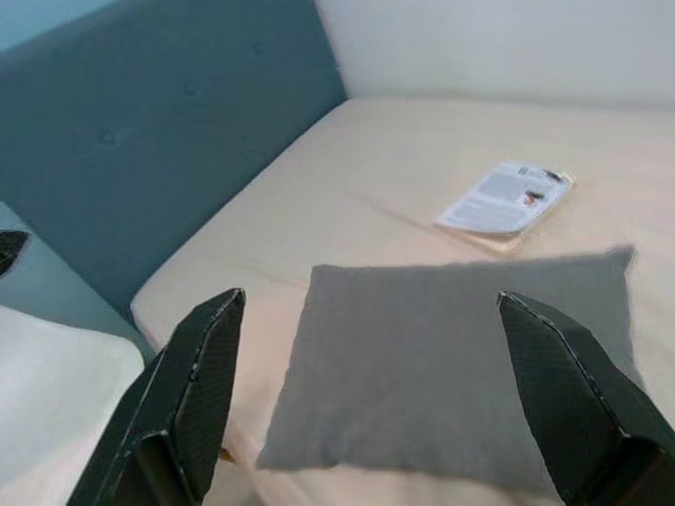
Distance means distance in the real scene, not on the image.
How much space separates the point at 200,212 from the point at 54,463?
0.56 m

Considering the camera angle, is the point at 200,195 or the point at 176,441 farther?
the point at 200,195

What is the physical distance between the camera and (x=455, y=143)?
877mm

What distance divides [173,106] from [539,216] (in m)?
0.75

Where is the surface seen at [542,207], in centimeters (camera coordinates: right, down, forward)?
(31.8, -6.3, 66.6)

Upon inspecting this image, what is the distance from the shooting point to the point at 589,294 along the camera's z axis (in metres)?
0.48

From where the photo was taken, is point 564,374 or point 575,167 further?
point 575,167

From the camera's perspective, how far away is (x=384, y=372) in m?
0.46

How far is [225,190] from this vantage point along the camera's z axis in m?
1.03

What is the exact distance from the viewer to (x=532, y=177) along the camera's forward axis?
2.383 feet

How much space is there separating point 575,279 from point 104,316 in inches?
38.56

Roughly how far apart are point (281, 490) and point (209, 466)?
19.61 inches

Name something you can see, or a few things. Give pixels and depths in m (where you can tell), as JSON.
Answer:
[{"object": "chair", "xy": [53, 390]}, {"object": "teal headboard", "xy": [158, 138], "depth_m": 0.910}, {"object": "booklet", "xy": [507, 198], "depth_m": 0.708}]

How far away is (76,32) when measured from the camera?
0.82 metres

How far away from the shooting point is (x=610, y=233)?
0.58m

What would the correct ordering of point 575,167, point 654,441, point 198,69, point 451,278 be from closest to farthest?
1. point 654,441
2. point 451,278
3. point 575,167
4. point 198,69

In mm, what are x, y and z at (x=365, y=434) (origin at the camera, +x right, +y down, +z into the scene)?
(27, 190, 434)

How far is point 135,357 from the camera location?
2.488ft
